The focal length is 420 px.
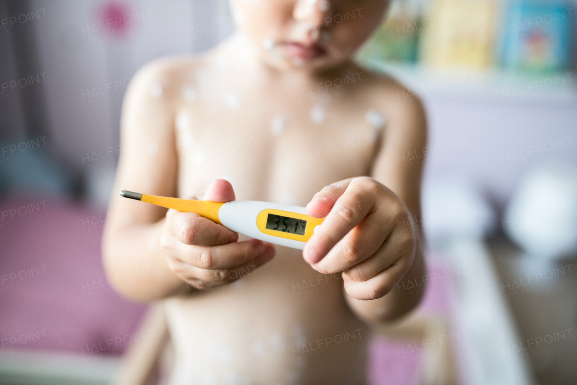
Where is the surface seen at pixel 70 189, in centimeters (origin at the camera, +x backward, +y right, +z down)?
(-158, -82, -1)

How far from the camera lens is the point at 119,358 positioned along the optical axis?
95 centimetres

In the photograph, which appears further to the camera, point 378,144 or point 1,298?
point 1,298

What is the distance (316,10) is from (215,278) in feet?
0.75

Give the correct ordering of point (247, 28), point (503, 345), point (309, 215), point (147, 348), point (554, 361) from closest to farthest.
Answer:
point (309, 215) < point (247, 28) < point (147, 348) < point (503, 345) < point (554, 361)

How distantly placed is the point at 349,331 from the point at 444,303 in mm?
726

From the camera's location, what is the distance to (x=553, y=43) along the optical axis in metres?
1.32

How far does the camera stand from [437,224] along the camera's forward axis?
52.7 inches

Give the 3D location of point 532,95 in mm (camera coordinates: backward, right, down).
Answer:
(-1377, 801, -319)

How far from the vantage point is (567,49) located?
1324 millimetres

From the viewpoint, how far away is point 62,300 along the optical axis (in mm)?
1044

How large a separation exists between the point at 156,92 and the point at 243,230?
0.20m

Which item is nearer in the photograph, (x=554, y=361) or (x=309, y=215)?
(x=309, y=215)

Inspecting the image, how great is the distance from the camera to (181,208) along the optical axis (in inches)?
11.9

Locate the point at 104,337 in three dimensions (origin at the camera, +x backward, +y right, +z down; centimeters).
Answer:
(-99, -44, 34)

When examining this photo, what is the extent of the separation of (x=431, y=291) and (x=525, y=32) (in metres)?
0.88

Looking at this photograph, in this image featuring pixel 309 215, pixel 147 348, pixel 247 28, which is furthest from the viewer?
pixel 147 348

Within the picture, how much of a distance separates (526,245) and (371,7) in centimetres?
124

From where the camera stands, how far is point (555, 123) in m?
1.45

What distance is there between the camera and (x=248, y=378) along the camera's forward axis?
0.45 metres

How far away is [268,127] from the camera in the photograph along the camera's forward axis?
1.37 feet

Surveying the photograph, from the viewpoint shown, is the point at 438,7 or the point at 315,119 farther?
the point at 438,7

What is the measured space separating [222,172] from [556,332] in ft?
3.47
